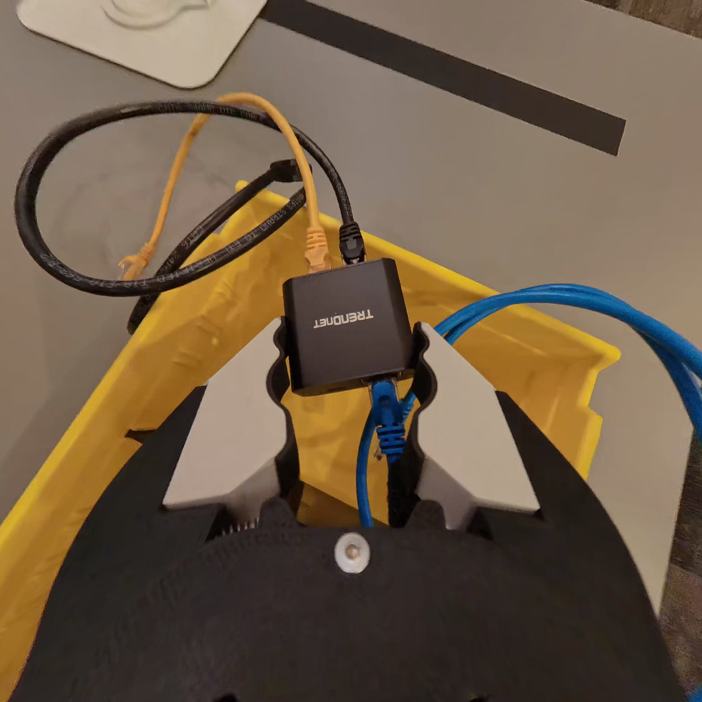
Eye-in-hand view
### Camera distance of the point at column 397, row 348 (centimeters)?
11.6 cm

### what is distance of the point at column 67, row 230 to the camera
[centimeters]
26.1 cm

### Give me the range from the camera to the point at column 553, row 389. [centimeters]
16.6 cm

### Which one is more distant from the lens: the point at column 530, row 30 or the point at column 641, row 419?
The point at column 530, row 30

### Are the camera and the point at column 136, row 256 separated by more than 20 cm? Return a boolean.
True

### the depth at the point at column 359, row 200 (centimeters)?
27.4 cm

### For the log: distance between the point at column 67, row 230 and the point at column 359, row 200 (centimeters)?
26.2 cm

